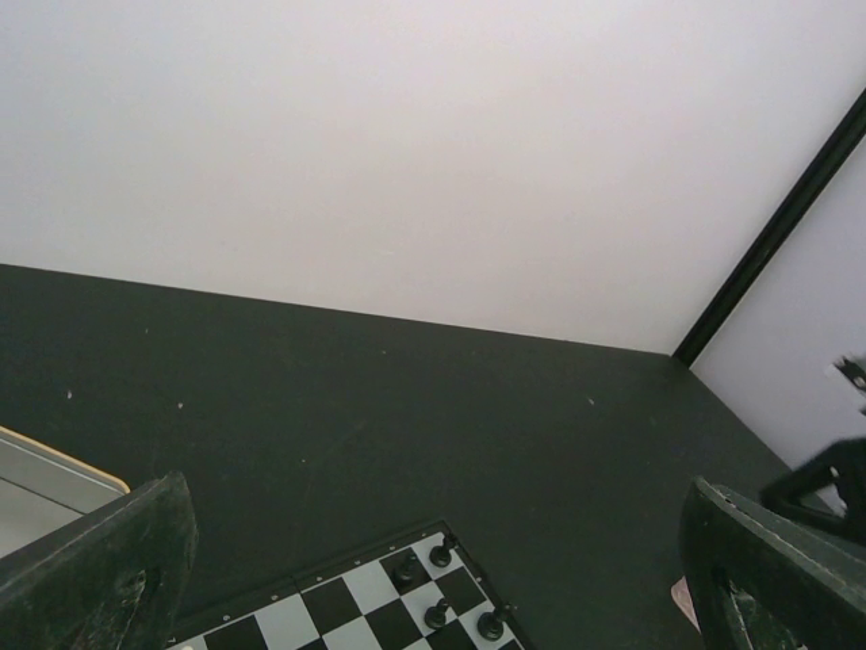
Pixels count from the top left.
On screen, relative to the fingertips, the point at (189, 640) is lower.
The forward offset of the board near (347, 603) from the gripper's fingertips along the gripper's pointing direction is 17 centimeters.
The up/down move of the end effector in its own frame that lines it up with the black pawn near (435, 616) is 27 centimeters down.
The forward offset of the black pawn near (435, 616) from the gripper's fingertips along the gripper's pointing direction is 17 centimeters.
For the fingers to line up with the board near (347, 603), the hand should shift 6 centimeters to the left.
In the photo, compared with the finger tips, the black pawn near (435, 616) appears lower.
